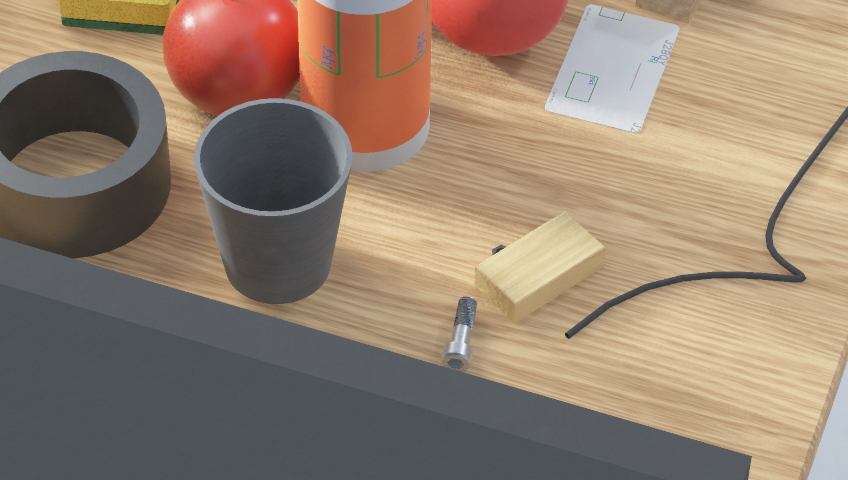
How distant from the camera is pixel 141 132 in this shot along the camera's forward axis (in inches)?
59.31

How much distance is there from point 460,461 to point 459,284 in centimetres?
46.3

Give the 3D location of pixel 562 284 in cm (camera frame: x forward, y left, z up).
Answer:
(149.5, -7.1, -2.3)

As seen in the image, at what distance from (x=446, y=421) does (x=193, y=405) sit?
4.13 inches

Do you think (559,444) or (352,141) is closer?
(559,444)

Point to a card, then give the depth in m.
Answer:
[612, 68], 1.605 m

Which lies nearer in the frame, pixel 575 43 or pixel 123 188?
pixel 123 188

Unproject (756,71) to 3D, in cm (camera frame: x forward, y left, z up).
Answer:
(160.6, -18.3, 9.3)

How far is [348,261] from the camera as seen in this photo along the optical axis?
1.514m

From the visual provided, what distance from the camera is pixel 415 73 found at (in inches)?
59.65

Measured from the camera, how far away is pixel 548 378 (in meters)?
1.466

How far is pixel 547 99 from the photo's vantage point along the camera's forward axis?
1.590 m

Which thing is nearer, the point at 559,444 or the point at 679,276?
the point at 559,444

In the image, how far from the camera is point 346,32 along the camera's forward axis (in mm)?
1476

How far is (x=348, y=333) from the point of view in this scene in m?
1.483

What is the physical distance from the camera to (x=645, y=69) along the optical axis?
1.604 metres

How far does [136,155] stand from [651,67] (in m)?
0.298

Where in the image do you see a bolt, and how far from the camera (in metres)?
(461,337), 1.466 metres

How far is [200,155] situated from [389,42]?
4.52 inches
